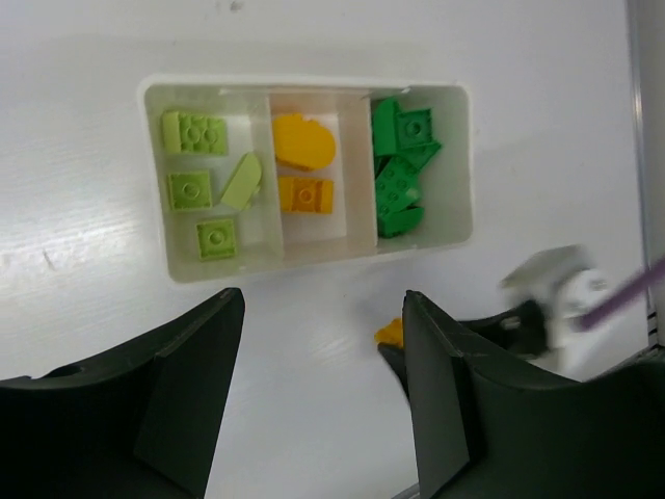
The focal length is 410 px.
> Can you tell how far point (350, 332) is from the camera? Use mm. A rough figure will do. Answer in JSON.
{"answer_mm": 438}
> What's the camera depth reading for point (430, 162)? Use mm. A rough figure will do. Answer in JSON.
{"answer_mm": 403}
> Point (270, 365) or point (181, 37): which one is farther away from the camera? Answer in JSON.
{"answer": "point (270, 365)"}
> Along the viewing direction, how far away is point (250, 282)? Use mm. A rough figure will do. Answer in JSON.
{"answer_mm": 387}
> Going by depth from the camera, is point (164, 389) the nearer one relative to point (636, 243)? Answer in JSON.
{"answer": true}
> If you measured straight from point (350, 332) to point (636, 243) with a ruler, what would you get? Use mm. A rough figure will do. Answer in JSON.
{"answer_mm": 483}
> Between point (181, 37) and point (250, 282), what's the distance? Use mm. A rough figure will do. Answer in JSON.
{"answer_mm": 219}
